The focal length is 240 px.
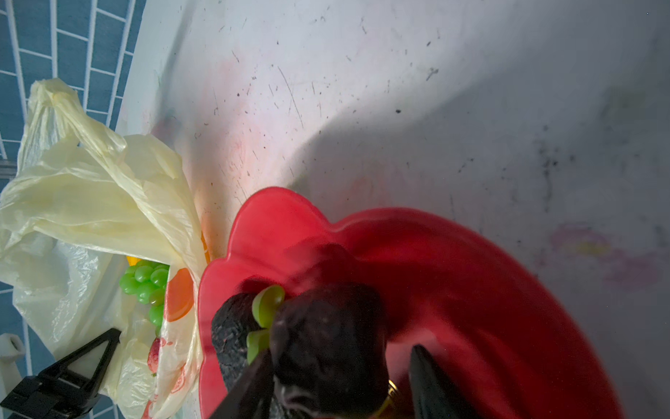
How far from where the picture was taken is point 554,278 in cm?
8.7

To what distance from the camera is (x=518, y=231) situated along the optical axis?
9.3 centimetres

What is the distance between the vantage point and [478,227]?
102 mm

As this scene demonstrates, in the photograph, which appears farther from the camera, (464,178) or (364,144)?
(364,144)

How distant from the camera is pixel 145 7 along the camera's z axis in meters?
0.389

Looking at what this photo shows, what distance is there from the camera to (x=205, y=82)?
0.850ft

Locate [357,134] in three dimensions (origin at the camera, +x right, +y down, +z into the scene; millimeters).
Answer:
(13, -39, 137)

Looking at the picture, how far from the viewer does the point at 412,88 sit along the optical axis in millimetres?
117

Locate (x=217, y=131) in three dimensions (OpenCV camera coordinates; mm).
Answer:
(-117, -72, 246)

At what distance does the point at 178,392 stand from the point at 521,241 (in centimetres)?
31.8

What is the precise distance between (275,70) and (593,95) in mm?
174

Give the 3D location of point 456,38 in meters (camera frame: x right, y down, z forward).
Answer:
(0.051, -0.067, 0.104)

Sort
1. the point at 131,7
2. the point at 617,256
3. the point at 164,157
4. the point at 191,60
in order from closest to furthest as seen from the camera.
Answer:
the point at 617,256 → the point at 164,157 → the point at 191,60 → the point at 131,7

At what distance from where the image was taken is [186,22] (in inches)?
11.16

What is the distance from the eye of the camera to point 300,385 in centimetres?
7.9

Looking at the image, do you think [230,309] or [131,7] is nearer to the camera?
[230,309]

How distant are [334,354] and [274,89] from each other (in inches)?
6.70

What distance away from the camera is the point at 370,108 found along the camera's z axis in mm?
131

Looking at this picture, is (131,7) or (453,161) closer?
(453,161)

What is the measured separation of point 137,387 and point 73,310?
4.87 inches

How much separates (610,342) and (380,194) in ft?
0.318

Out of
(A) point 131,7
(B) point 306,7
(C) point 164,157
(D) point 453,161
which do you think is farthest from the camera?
(A) point 131,7
